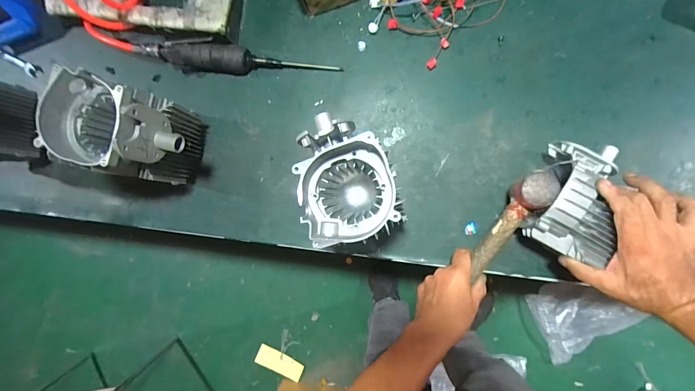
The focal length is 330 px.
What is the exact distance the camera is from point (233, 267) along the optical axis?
133.5 cm

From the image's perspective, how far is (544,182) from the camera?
447 mm

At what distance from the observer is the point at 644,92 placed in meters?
0.528

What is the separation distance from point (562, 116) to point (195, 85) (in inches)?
25.23

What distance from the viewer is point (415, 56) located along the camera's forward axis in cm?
56.7

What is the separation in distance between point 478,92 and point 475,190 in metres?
0.165

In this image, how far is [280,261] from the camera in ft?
4.298

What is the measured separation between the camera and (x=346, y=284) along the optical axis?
1.311 m

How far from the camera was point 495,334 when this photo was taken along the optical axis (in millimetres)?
1244

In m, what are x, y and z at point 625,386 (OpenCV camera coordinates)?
(0.999, 0.686, 1.199)

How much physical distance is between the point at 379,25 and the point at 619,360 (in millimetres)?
1422

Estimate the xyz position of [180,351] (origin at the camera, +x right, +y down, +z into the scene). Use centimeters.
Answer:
(-70.4, 65.8, 140.4)

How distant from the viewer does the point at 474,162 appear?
21.93 inches

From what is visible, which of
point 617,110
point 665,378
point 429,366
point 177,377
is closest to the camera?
point 429,366

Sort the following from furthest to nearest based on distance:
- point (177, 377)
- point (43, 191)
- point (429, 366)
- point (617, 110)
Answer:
1. point (177, 377)
2. point (43, 191)
3. point (617, 110)
4. point (429, 366)

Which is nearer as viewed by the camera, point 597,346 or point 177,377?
point 597,346

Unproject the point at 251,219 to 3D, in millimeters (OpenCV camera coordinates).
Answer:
(-174, 43, 601)

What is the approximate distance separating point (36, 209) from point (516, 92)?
0.914 m

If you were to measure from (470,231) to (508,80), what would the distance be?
0.260m

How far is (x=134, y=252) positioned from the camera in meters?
1.413

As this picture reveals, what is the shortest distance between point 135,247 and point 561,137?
1542mm

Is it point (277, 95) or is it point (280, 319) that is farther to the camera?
point (280, 319)

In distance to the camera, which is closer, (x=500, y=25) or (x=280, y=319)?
(x=500, y=25)
